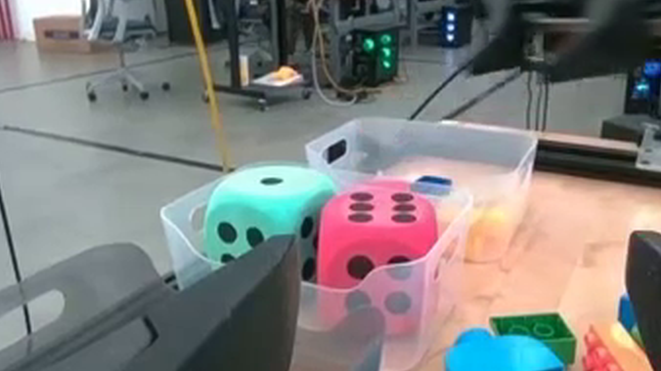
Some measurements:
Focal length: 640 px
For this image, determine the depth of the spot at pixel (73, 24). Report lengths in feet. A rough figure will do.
Estimated at 20 feet.

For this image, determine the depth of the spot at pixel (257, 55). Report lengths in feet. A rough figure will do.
Estimated at 16 feet.

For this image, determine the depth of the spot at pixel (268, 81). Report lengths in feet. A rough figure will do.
Estimated at 15 feet.

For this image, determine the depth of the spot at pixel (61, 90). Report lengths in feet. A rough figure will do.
Estimated at 17 feet.

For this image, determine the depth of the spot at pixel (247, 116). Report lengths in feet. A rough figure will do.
Estimated at 14 feet.

